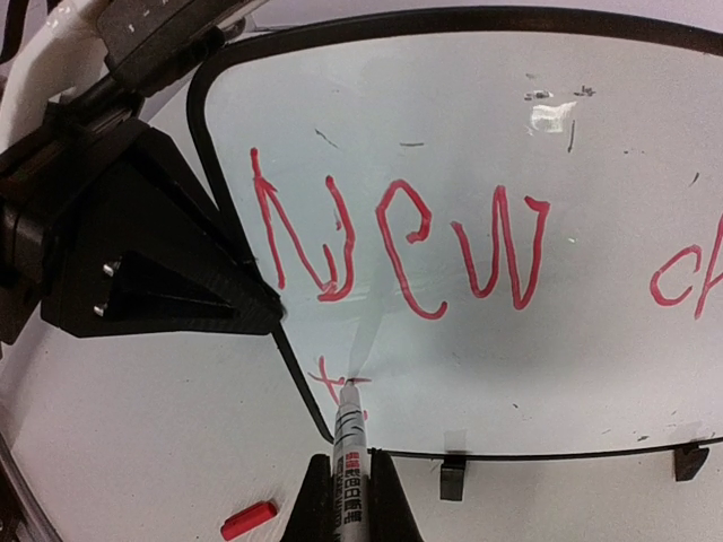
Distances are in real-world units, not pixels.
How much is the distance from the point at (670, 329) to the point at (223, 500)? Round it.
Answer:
I get 11 inches.
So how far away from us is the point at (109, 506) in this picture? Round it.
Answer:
Around 9 inches.
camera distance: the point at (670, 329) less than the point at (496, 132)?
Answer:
no
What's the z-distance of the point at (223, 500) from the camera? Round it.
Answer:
Somewhere near 9 inches.
